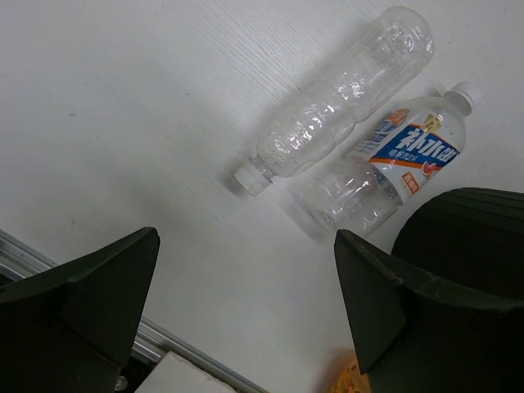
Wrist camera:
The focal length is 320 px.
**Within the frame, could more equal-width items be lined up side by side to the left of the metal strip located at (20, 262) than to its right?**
no

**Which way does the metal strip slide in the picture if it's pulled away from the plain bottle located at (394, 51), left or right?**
left

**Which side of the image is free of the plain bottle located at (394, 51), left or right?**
left

